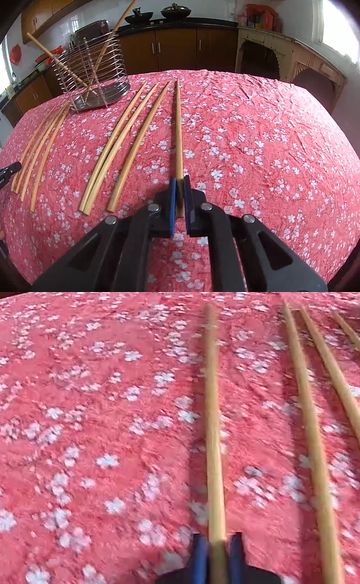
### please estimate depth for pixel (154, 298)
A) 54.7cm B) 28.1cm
B)

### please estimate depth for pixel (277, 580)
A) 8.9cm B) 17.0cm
A)

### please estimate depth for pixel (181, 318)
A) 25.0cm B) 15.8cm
A)

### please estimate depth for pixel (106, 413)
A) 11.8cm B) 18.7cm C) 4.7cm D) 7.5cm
B)

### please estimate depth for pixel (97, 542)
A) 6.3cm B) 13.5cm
B)

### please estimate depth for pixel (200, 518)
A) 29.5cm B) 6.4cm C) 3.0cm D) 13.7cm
D)

